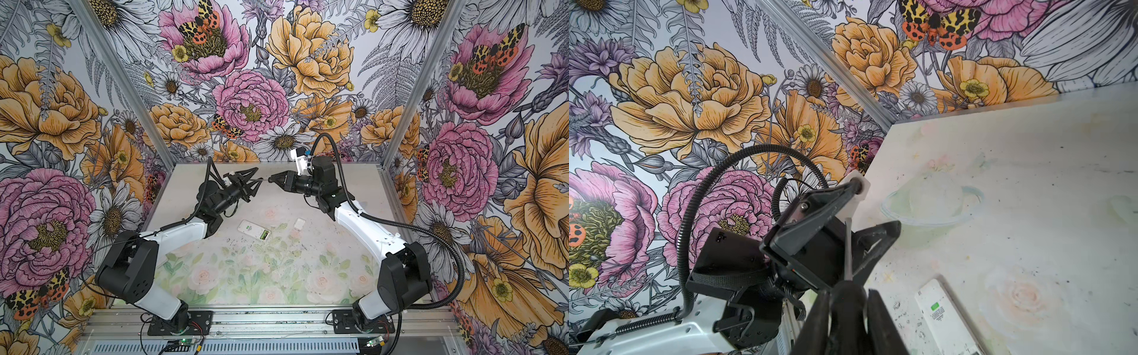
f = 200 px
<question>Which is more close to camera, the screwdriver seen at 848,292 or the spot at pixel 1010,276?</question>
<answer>the screwdriver seen at 848,292</answer>
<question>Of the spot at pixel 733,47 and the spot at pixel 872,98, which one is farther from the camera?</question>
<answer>the spot at pixel 872,98</answer>
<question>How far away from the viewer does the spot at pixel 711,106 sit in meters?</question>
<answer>0.554 metres</answer>
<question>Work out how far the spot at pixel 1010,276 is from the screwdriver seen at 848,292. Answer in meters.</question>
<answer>0.328 metres</answer>
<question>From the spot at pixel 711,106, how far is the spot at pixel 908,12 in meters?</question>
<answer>0.538 metres</answer>
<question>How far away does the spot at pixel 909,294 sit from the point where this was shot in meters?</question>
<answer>0.400 metres</answer>
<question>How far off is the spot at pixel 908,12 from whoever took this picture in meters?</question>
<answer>0.401 metres</answer>
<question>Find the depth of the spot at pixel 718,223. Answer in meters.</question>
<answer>0.607 metres</answer>
